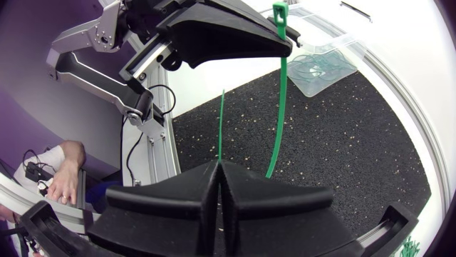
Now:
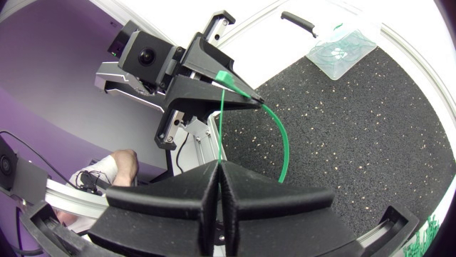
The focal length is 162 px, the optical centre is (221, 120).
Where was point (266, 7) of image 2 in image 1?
hidden
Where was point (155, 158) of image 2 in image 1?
[107, 155]
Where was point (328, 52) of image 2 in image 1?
[306, 68]
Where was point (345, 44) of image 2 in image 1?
[324, 63]
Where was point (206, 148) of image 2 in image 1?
[159, 152]
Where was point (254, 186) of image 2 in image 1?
on the gripper
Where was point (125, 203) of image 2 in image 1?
on the gripper
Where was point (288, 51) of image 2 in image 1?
[263, 61]
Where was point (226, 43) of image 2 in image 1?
hidden
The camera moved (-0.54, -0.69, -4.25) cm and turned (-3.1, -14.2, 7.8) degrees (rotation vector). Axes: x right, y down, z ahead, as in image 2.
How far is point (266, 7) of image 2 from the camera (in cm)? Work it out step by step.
Same point in image 1: hidden, so can't triangulate
Depth by eye ≈ 61.8 cm
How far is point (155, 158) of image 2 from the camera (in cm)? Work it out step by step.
Same point in image 1: (107, 155)
Lens distortion: too large to triangulate
Depth by eye ≈ 167.2 cm
